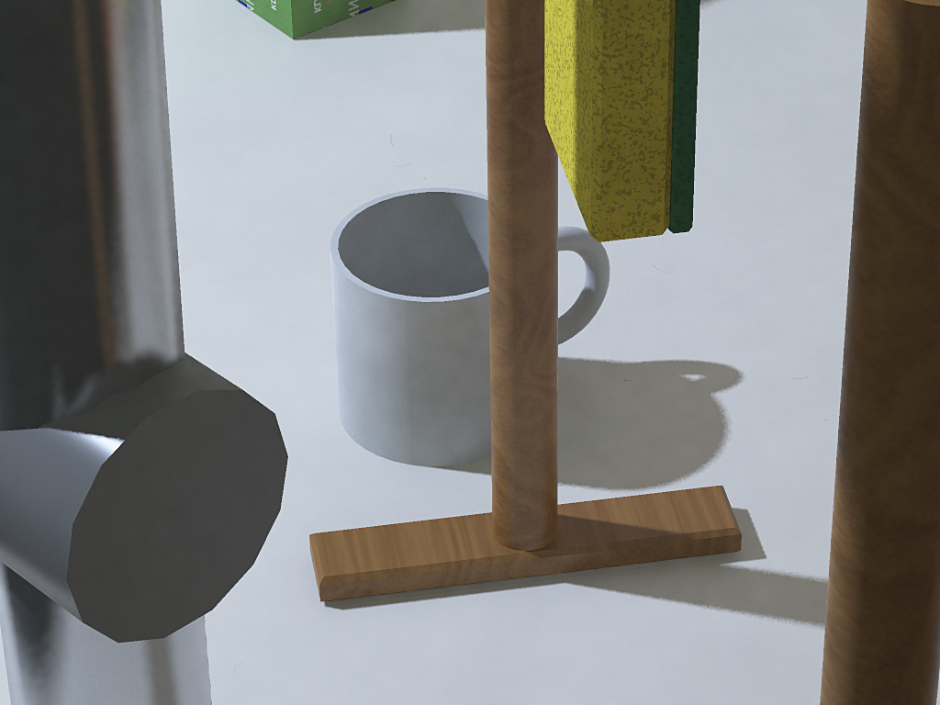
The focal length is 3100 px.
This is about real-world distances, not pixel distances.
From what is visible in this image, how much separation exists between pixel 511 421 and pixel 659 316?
0.634 feet

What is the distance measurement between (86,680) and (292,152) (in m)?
0.529

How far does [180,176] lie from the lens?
1.394 metres

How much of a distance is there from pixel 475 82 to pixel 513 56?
427 millimetres

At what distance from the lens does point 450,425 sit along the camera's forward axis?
3.958 feet

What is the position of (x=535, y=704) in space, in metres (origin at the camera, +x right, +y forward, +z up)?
(0.023, 1.104, -0.125)

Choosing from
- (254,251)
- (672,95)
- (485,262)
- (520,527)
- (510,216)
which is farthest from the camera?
(254,251)

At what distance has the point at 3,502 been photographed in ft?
2.853

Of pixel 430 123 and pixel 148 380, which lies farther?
pixel 430 123

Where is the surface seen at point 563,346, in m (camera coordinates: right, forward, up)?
(0.039, 1.282, 0.002)

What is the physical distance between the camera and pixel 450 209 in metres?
1.239

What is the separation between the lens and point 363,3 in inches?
59.43

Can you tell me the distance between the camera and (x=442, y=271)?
125.7 centimetres

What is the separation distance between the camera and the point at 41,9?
78.6 centimetres

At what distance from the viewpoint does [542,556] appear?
1155 millimetres

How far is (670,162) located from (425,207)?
0.449 metres

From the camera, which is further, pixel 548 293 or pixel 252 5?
pixel 252 5
